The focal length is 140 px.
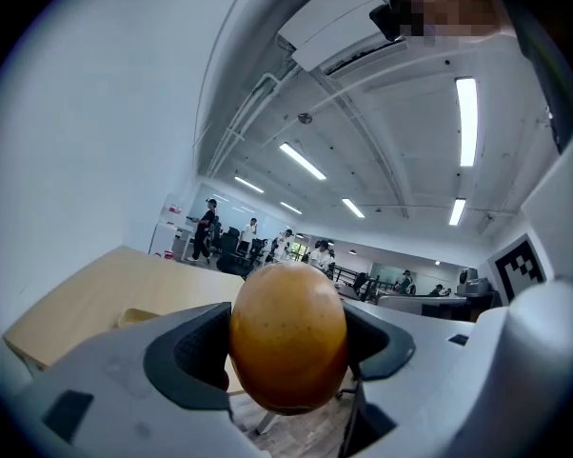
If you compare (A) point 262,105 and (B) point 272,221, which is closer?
(A) point 262,105

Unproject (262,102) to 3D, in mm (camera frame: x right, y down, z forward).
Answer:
(-277, -1512, 1381)

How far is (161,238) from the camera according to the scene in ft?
5.161

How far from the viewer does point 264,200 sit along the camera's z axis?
5.357 metres

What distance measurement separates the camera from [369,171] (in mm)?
3006

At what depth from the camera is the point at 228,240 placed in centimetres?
243.2

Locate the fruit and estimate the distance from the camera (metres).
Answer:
(287,336), 0.068 metres

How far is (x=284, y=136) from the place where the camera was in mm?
2985

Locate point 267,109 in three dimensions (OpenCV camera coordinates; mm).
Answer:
(-340, -2293, 2301)

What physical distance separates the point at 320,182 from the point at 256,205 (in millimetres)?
2429

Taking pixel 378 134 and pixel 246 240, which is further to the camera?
pixel 246 240

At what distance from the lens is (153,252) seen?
1511mm

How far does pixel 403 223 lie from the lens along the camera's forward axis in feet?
12.851

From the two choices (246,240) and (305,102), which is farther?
(246,240)

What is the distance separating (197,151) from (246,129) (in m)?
1.128

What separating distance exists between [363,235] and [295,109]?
13.847 ft

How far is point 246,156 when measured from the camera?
14.491 ft

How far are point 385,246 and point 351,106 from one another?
162.80 inches
